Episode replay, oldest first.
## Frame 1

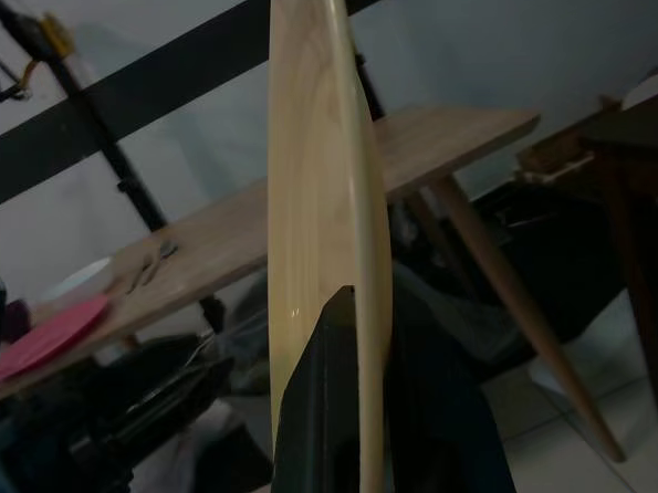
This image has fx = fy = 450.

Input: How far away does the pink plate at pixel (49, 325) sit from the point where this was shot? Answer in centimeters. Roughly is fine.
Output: 78 centimetres.
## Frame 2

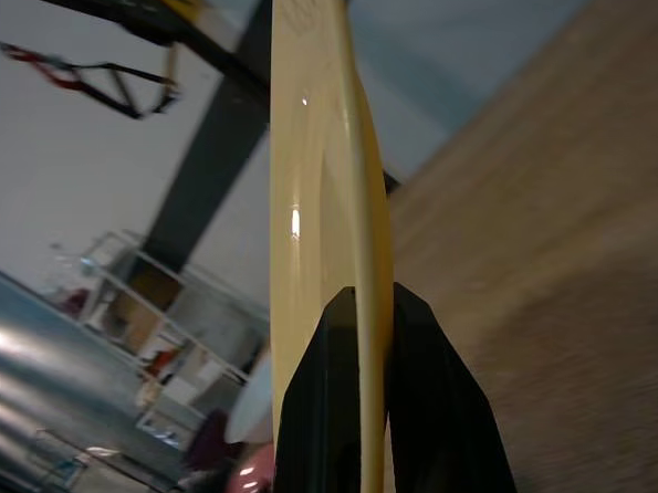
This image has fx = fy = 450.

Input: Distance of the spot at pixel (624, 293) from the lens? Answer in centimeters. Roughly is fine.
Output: 23 centimetres.
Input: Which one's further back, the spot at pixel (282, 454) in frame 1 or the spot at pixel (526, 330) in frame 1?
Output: The spot at pixel (526, 330) in frame 1.
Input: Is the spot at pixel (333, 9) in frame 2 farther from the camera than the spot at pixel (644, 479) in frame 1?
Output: No.
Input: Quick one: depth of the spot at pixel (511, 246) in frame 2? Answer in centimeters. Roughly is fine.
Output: 34 centimetres.
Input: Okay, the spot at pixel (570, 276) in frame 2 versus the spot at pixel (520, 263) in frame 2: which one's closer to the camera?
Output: The spot at pixel (570, 276) in frame 2.
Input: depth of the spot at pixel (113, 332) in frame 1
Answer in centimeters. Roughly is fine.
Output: 68 centimetres.
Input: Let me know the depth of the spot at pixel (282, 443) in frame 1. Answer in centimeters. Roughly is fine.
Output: 7 centimetres.
